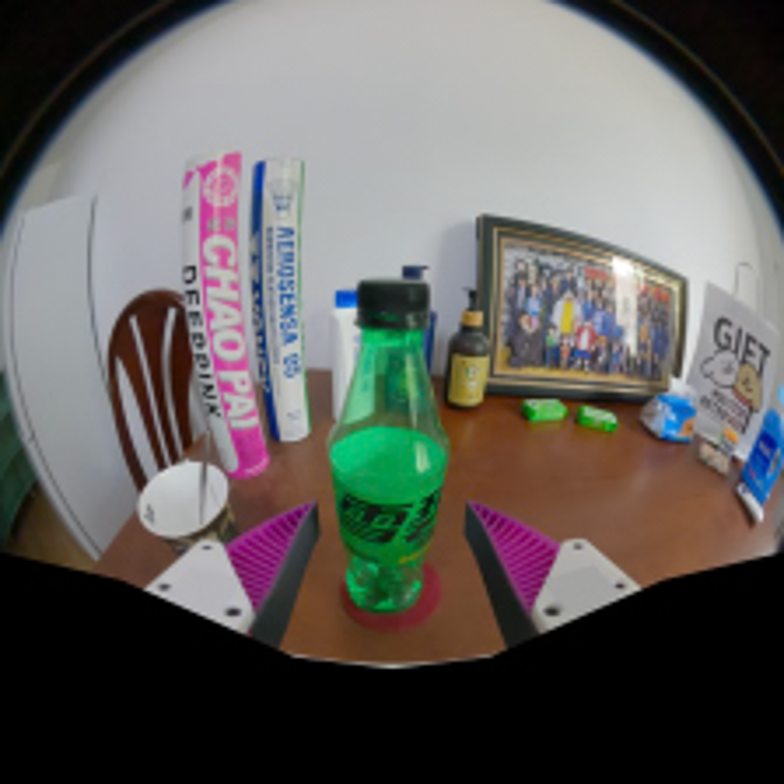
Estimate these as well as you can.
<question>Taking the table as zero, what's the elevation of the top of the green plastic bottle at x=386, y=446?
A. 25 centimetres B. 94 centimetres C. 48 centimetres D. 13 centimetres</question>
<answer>A. 25 centimetres</answer>
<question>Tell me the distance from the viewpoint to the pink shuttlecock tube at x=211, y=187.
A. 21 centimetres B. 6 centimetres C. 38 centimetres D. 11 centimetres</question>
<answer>A. 21 centimetres</answer>
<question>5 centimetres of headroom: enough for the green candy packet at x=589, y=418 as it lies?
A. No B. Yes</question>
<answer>B. Yes</answer>
